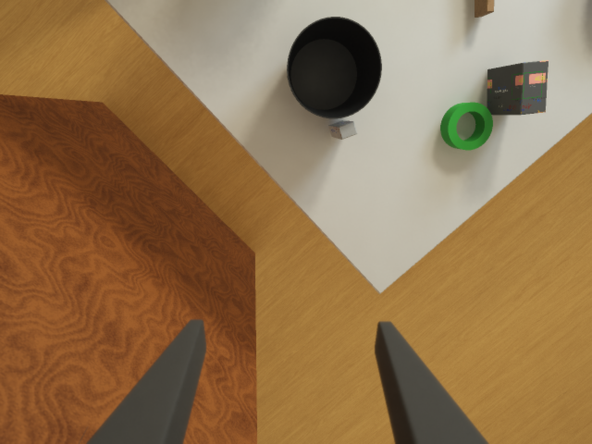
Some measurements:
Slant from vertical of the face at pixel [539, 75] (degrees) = 90
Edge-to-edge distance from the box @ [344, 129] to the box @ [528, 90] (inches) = 6
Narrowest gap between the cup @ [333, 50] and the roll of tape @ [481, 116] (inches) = 4
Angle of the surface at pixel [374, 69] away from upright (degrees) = 6
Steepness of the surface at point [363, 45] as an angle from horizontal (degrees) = 83
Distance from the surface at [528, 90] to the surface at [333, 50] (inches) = 8
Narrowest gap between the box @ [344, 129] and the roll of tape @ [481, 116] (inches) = 4
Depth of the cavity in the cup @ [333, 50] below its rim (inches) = 2
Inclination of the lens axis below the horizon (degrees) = 74
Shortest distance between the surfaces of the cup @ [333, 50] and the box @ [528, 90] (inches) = 5
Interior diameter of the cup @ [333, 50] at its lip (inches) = 3
